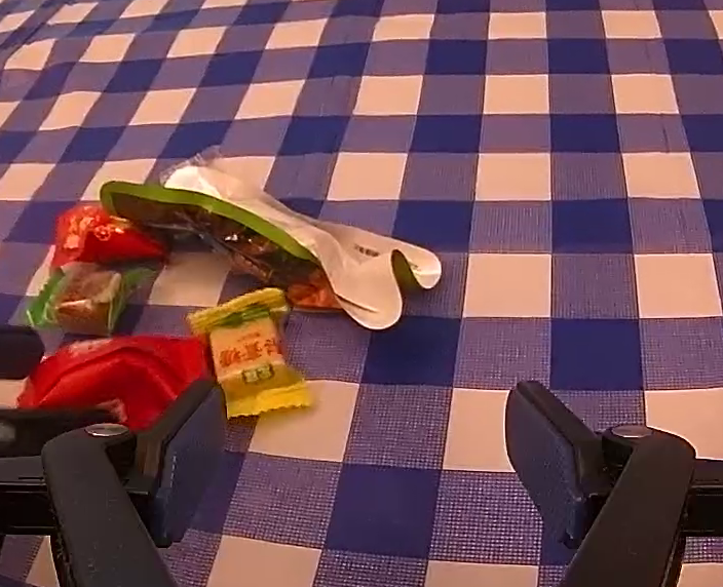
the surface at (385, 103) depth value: 32.3cm
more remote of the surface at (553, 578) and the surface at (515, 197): The surface at (515, 197)
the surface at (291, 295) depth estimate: 24.8cm
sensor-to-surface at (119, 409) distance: 21.4cm
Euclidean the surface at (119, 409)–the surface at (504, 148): 17.3cm
